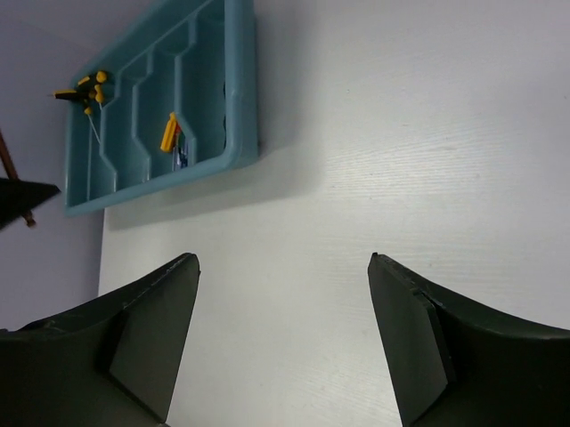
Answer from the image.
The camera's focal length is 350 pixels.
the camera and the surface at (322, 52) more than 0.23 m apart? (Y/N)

Y.

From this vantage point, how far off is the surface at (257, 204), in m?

0.478 m.

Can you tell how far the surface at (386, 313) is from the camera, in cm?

12.2 cm.

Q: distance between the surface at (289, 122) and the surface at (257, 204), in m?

0.116 m.

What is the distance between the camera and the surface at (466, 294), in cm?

30.5 cm.

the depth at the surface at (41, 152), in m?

0.729 m.

